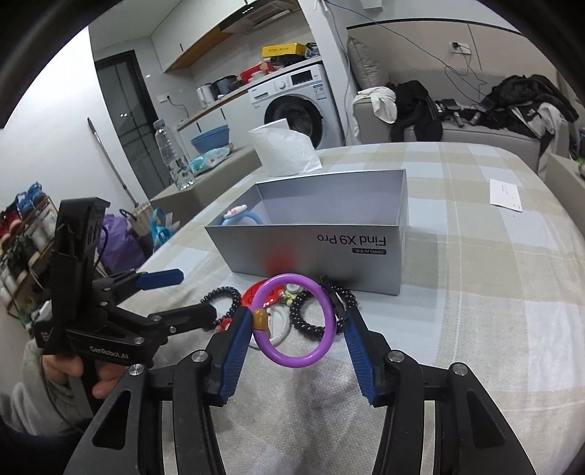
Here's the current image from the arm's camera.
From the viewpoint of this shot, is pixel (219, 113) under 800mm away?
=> No
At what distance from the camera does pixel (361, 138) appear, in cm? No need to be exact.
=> 110cm
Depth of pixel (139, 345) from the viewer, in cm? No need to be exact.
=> 10cm
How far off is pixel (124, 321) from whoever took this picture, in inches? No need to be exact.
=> 5in
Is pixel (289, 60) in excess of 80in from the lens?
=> No
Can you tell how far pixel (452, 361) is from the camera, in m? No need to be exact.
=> 0.10m
